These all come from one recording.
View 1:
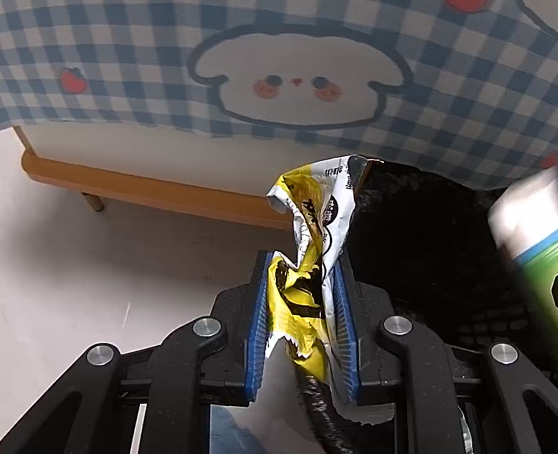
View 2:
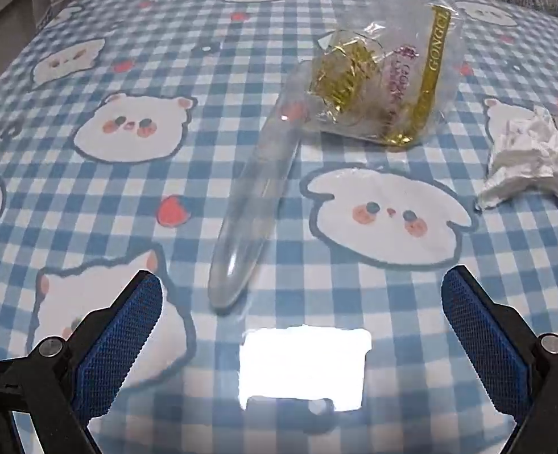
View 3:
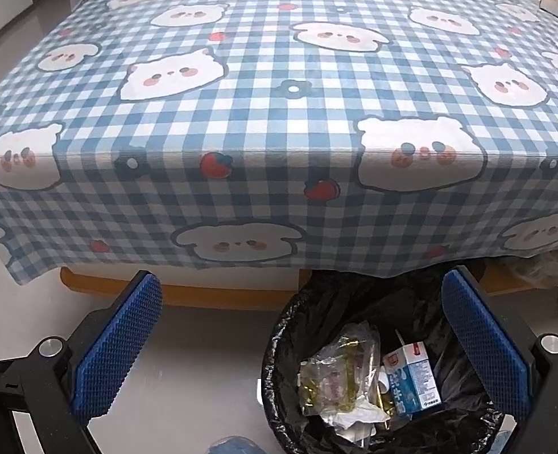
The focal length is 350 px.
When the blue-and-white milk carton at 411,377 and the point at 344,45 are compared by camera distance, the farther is the blue-and-white milk carton at 411,377.
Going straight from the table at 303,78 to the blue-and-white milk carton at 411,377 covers forty-three centimetres.
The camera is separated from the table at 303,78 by twenty-eight centimetres.
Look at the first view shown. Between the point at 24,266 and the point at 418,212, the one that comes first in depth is the point at 418,212.
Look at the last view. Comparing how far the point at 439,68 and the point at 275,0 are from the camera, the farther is the point at 275,0.
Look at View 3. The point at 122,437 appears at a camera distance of fifty-one centimetres.
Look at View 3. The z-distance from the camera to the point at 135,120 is twenty-six centimetres.
